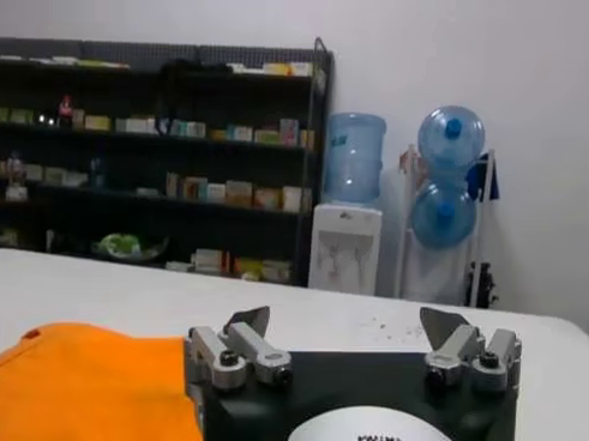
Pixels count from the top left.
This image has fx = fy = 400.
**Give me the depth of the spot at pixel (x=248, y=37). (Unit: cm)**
208.6

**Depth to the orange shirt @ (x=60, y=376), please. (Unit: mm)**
405

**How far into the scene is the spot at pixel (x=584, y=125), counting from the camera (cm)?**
172.4

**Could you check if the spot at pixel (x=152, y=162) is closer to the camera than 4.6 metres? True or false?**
True.

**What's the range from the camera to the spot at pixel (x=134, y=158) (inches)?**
92.0

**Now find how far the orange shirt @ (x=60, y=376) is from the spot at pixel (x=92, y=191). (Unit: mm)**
1902

